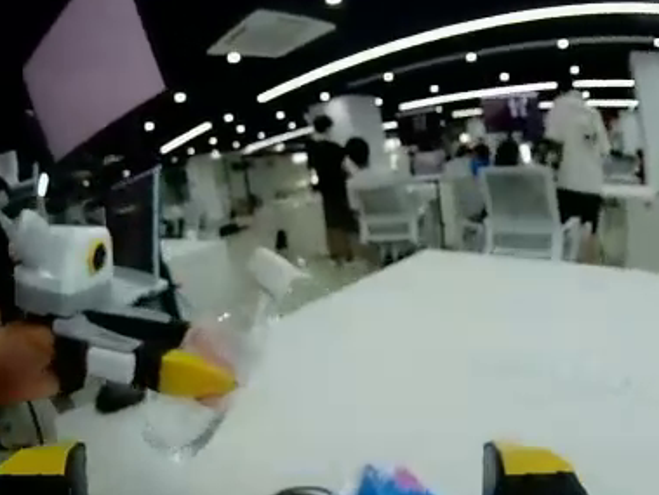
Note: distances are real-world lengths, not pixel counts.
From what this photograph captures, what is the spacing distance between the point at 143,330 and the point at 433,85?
6.213 metres

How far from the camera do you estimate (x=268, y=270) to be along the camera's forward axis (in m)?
0.244

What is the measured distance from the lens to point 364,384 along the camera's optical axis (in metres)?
0.522

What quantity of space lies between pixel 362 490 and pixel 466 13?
4378 millimetres

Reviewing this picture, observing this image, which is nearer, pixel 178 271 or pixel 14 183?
pixel 178 271

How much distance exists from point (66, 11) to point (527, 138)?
129.21 inches

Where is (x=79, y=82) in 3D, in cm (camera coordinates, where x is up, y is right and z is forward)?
(41.0, -56.1, 65.7)

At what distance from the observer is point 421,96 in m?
5.646

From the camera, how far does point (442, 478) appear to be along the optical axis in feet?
1.035

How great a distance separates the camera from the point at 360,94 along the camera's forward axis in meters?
5.721

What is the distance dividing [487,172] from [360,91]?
4395 millimetres

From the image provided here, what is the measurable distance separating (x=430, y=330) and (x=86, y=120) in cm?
89.1

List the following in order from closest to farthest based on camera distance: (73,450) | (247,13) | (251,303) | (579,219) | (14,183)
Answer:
(73,450) → (251,303) → (579,219) → (247,13) → (14,183)

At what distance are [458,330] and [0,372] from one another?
67.3 cm

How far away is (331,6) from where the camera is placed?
3040 mm

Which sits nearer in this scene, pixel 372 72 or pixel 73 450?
pixel 73 450

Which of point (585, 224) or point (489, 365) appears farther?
point (585, 224)

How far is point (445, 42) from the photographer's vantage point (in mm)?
4440

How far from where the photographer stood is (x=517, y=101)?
9.111 feet

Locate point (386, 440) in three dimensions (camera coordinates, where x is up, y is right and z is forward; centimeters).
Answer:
(-22.4, 7.4, 39.0)

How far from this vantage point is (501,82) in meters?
5.031

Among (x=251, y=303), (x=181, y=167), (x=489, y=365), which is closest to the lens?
(x=251, y=303)

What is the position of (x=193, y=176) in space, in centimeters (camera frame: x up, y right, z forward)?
(107.9, -194.7, 509.0)
